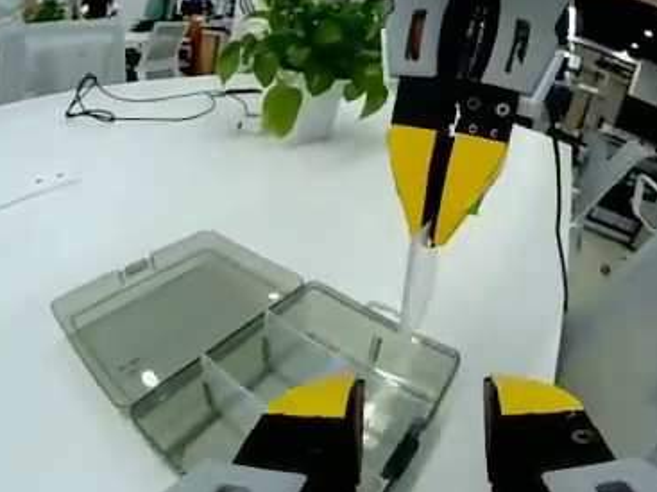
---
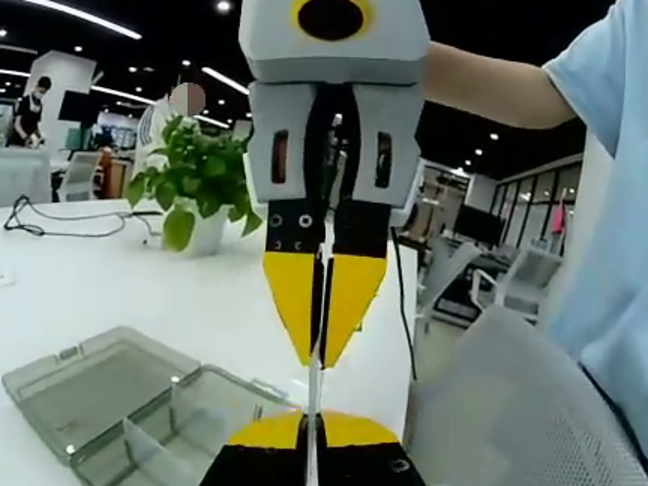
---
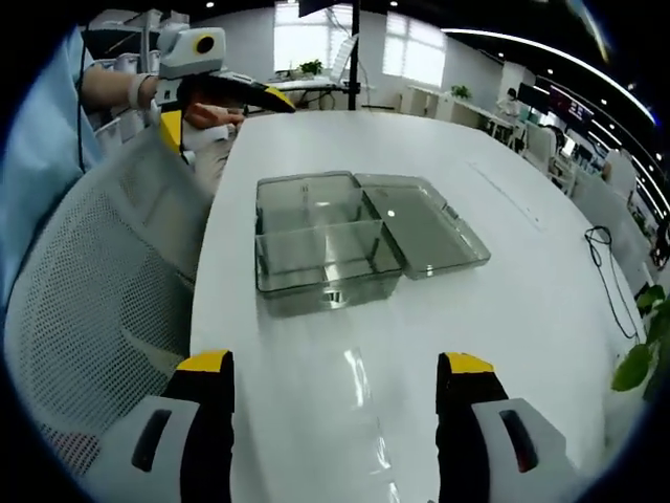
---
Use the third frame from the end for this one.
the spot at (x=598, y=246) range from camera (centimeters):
222.8
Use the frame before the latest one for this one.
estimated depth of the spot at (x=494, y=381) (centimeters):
26.5
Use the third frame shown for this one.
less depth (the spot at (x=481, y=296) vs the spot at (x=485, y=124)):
spot at (x=481, y=296)
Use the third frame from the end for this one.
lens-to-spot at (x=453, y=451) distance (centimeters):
20.3
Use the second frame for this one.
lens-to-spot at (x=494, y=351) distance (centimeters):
29.3
